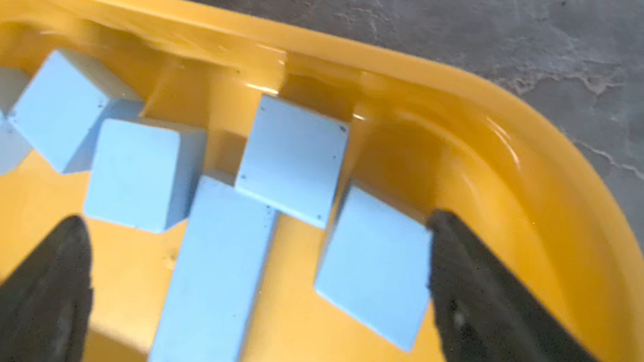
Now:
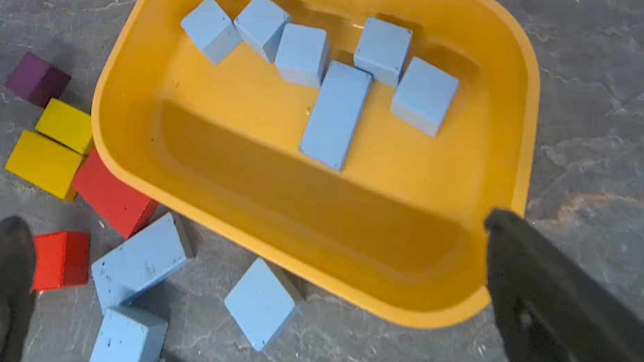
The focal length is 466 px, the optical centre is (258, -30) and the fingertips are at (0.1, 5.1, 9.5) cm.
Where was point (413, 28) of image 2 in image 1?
[348, 118]
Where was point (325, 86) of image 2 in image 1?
[193, 223]
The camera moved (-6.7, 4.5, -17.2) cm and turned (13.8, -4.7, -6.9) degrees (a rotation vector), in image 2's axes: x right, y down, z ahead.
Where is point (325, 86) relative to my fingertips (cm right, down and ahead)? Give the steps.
In image 1: (193, 223)
Lens distortion: small
With the camera's turn undone = (193, 223) rotated by (-13.8, 4.7, 6.9) degrees = (181, 379)
Shift in y = 379 − 86 = 293 px
Pixels from centre = 379 − (-30) = 409 px
Depth = (focal length × move down − pixels from centre × move ahead) ÷ shift = (466 × 4.5 − 409 × (-17.2)) ÷ 293 = (2097 − (-7034.8)) ÷ 293 = 9131.8 ÷ 293 = 31.2 cm
Right of the camera ≈ 4.5 cm
Down from the camera ≈ 7.3 cm
Offset = (right, down, depth) − fingertips = (4.5, 7.3, 31.2) − (0.1, 5.1, 9.5) = (4.4, 2.2, 21.7) cm
Is that point where the fingertips would close? no
